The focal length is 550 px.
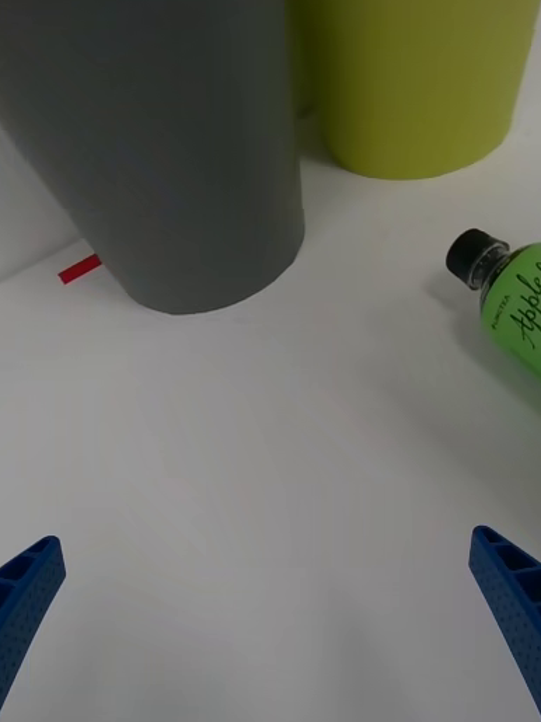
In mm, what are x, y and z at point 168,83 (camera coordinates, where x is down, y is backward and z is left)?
(-132, -268, 48)

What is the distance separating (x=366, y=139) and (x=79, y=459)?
1.034 ft

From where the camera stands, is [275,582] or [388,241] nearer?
[275,582]

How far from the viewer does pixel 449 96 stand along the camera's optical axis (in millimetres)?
388

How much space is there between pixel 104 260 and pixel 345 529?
0.832 feet

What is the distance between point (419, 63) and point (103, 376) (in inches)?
11.74

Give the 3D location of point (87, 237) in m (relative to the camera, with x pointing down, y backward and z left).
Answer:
(-0.084, -0.383, 0.126)

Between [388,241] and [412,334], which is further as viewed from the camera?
[388,241]

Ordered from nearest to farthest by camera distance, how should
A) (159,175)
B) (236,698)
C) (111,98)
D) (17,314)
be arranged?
(236,698), (111,98), (159,175), (17,314)

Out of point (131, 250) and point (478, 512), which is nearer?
point (478, 512)

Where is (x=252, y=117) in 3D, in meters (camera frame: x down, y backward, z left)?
(-0.134, -0.309, 0.010)

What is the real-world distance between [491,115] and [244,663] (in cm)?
40.5

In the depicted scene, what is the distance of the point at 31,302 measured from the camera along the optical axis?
459mm

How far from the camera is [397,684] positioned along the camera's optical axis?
233mm

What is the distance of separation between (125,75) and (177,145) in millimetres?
44

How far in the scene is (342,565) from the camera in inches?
10.64

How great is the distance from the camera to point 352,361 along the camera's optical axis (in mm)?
349

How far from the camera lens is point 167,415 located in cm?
35.5

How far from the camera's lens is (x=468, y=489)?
0.281m

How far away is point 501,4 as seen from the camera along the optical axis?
1.137ft

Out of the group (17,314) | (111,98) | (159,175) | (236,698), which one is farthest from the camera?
(17,314)

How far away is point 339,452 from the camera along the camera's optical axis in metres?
0.311

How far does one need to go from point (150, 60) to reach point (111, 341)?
20.6 centimetres
